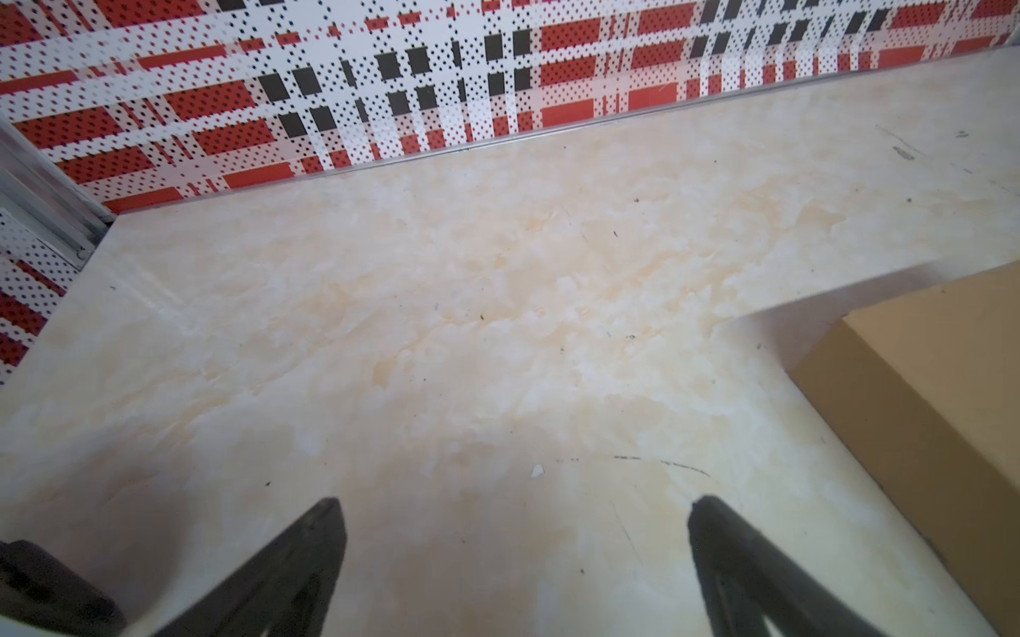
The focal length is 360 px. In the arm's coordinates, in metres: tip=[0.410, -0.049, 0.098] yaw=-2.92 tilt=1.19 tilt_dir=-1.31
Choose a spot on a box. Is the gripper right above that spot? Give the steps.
Box: pixel (908, 377)
Where the gripper would land: (529, 576)
Error right in the image ≈ 0.167 m
Error up in the image ≈ 0.057 m
Image right, in the arm's axes = (cos(yaw), sin(yaw)) = (cos(-2.92), sin(-2.92)) = (-0.976, -0.220)
Image up, in the arm's axes = (-sin(yaw), cos(yaw)) = (0.220, -0.976)
Move = error right * image right + error up * image up = 0.167 * (-0.976, -0.220) + 0.057 * (0.220, -0.976) = (-0.150, -0.092) m
Goal = tip + move = (0.410, -0.049) + (-0.150, -0.092) = (0.260, -0.141) m
Length of the move = sqrt((-0.150)^2 + (-0.092)^2) = 0.176 m
Lined up (within 0.02 m)? 0.176 >= 0.02, so no
